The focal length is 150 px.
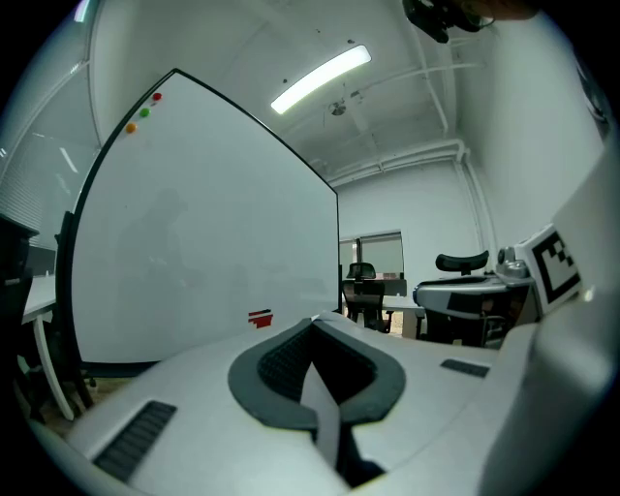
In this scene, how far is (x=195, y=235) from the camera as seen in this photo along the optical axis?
328mm

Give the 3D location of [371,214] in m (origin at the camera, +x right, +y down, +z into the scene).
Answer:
(1.097, -0.590, 2.430)

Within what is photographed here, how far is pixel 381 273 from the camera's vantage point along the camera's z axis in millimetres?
2293

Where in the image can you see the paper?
(325, 412)

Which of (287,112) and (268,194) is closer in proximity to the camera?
(268,194)

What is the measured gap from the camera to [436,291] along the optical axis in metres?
0.127

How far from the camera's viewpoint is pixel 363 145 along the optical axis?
234.3 cm

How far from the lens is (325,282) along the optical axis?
0.856 m

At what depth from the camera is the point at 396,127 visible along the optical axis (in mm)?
1863

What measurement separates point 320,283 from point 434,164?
271.1cm

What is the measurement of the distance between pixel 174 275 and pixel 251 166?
44.1 centimetres

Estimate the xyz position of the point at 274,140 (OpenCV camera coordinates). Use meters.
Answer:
(-0.163, -0.505, 0.590)

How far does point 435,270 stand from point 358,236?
135.0 cm

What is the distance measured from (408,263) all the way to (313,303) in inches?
76.34

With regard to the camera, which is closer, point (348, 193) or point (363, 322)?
point (363, 322)

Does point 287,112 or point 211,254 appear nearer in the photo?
point 211,254

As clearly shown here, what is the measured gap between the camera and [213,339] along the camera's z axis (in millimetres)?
329

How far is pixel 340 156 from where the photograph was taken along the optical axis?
265.4 centimetres
